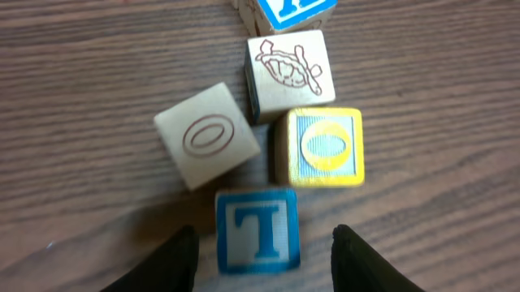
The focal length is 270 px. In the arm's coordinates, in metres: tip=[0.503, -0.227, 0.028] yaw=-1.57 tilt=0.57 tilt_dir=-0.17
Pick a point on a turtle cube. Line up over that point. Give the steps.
Turtle cube: at (288, 67)
Spot straight below the gripper: (258, 239)
Error right in the picture ≈ 0.011 m
Error up in the picture ≈ 0.064 m
Picture right, in the arm's axes = (cos(yaw), sin(yaw)) = (cos(-1.57), sin(-1.57)) = (0.001, -1.000)
Picture up, in the arm's axes = (-sin(yaw), cos(yaw)) = (1.000, 0.001)
Move = error right × picture right + error up × picture up = 0.011 × (0.001, -1.000) + 0.064 × (1.000, 0.001) = (0.064, -0.011) m
New position = tip + move = (0.503, -0.227) + (0.064, -0.011) = (0.567, -0.238) m
Distance to move = √(0.064² + (-0.011)²) = 0.065 m
Lined up before moving (within 0.02 m)? 0.065 ≥ 0.02, so no
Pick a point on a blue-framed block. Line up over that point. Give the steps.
Blue-framed block: at (301, 16)
Spot straight below the gripper: (258, 239)
Error right in the picture ≈ 0.016 m
Error up in the picture ≈ 0.085 m
Picture right, in the arm's axes = (cos(yaw), sin(yaw)) = (cos(-1.57), sin(-1.57)) = (0.001, -1.000)
Picture up, in the arm's axes = (-sin(yaw), cos(yaw)) = (1.000, 0.001)
Move = error right × picture right + error up × picture up = 0.016 × (0.001, -1.000) + 0.085 × (1.000, 0.001) = (0.085, -0.016) m
New position = tip + move = (0.503, -0.227) + (0.085, -0.016) = (0.588, -0.243) m
Distance to move = √(0.085² + (-0.016)²) = 0.086 m
Lined up before moving (within 0.02 m)? 0.086 ≥ 0.02, so no
